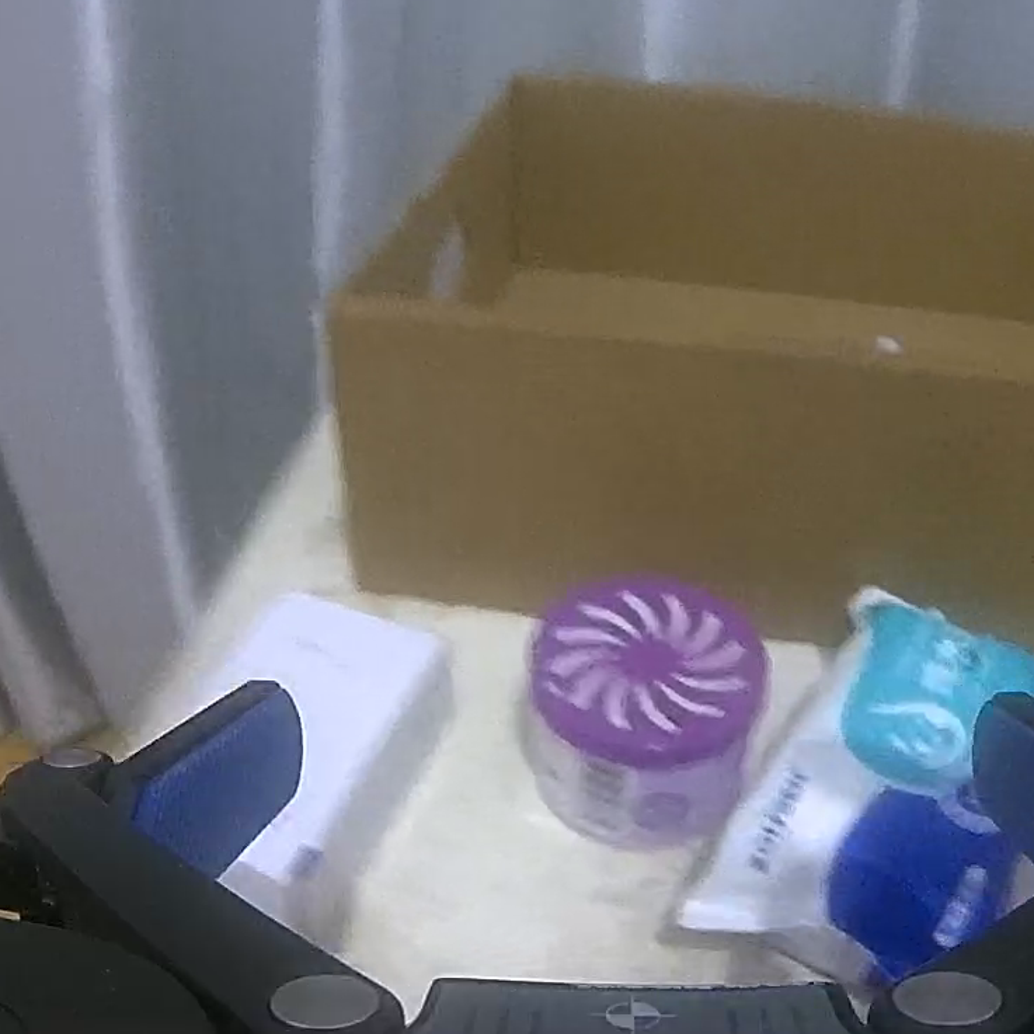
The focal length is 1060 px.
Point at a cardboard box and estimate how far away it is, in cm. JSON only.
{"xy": [770, 423], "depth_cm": 27.6}
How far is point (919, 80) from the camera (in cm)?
56.8
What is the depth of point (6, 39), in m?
0.47
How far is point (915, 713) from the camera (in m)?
0.22
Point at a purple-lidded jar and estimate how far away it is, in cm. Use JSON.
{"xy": [646, 669], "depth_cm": 24.6}
